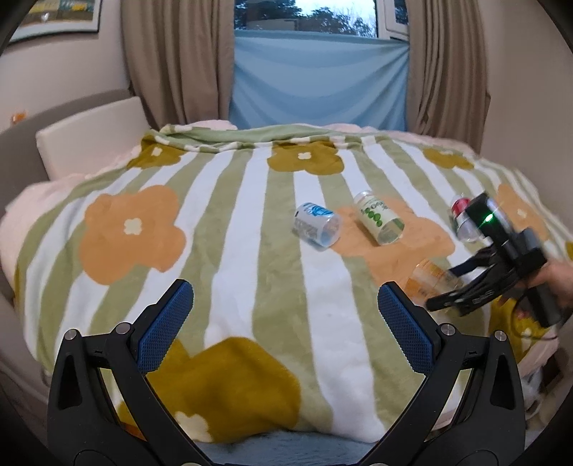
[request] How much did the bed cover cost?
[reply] The photo doesn't show what the bed cover cost.
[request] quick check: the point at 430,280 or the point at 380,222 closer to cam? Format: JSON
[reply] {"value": "point at 430,280"}
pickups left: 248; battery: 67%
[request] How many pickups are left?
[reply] There are 248 pickups left.
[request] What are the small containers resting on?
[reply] The bed cover.
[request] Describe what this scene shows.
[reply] A bed with a striped, flower-patterned cover stands in a bedroom with a curtained window behind it. Several small containers lie on the bed, and a black robotic gripper reaches in from the right. Two more dark gripper fingers with blue pads are in the foreground.
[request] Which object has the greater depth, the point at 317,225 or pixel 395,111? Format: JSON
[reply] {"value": "pixel 395,111"}
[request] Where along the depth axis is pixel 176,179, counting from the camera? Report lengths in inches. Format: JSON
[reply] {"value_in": 20.9}
